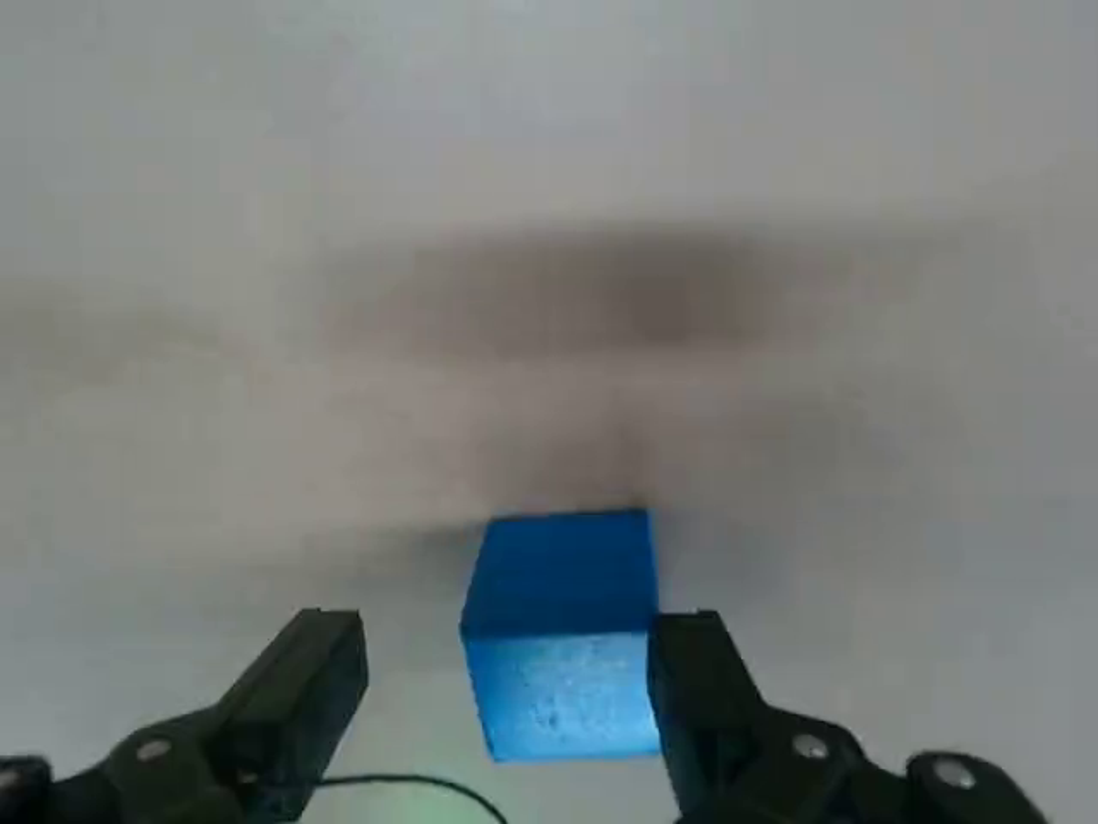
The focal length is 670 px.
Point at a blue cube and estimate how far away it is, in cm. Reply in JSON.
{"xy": [563, 627], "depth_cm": 15.9}
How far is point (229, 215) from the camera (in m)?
0.169
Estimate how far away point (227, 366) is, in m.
0.187
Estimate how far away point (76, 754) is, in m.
0.263
